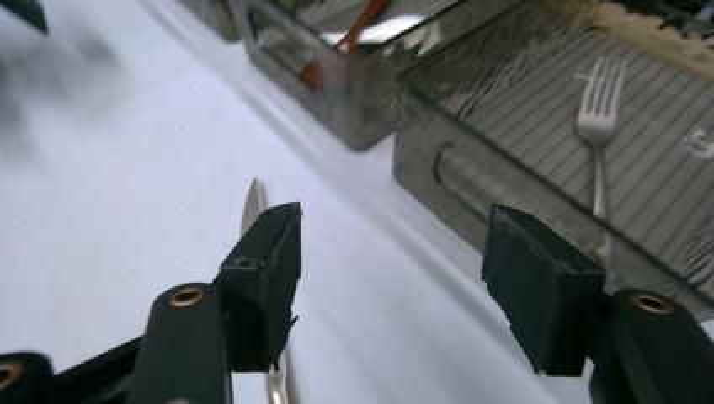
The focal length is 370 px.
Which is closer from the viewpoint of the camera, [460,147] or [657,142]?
[460,147]

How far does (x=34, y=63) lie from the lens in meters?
0.327

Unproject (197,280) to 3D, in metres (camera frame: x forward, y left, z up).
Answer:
(0.205, 0.089, -0.044)

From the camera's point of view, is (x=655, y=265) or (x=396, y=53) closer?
(x=655, y=265)

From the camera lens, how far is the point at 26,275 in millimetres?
212

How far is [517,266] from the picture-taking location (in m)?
0.082

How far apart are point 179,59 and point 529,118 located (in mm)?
292

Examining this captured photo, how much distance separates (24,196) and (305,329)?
0.711ft

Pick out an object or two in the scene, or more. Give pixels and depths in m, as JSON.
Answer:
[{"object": "knife blade", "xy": [255, 202], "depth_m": 0.230}, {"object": "fork", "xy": [598, 127], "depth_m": 0.248}]

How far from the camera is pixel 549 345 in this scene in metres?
0.071

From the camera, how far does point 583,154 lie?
0.240 meters

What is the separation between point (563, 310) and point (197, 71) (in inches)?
12.75

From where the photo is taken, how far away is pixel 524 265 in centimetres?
8.0

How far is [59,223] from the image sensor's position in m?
0.231

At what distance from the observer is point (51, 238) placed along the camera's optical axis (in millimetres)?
225

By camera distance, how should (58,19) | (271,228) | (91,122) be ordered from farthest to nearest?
(58,19) → (91,122) → (271,228)

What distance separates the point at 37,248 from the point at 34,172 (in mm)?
68

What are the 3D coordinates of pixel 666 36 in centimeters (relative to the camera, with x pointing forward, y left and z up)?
(28.9, -24.6, 13.2)
